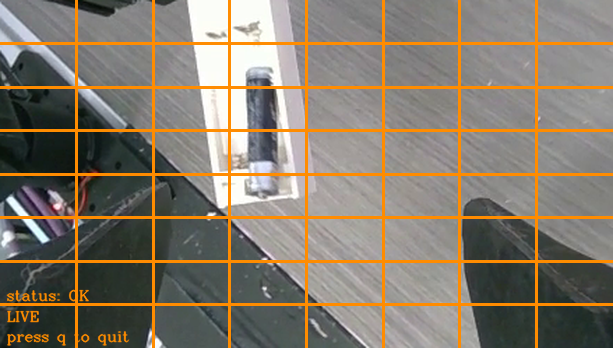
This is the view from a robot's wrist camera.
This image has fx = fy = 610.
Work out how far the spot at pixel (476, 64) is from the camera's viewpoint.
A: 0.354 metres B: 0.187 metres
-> A: 0.354 metres
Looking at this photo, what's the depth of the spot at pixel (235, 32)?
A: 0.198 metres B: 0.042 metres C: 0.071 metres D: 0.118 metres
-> A: 0.198 metres
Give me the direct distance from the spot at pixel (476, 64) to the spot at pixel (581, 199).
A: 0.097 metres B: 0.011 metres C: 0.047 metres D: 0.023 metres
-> A: 0.097 metres
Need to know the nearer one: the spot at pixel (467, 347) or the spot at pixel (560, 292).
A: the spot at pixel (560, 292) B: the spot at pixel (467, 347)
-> A: the spot at pixel (560, 292)
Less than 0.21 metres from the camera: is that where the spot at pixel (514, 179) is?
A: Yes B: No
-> B: No
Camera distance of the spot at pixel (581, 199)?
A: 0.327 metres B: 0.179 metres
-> A: 0.327 metres
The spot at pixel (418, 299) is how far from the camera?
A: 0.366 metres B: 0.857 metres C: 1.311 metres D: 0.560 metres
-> A: 0.366 metres
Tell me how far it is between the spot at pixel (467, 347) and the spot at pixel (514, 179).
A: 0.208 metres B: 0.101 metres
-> B: 0.101 metres
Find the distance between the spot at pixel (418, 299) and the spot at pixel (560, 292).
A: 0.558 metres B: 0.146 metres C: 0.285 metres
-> C: 0.285 metres
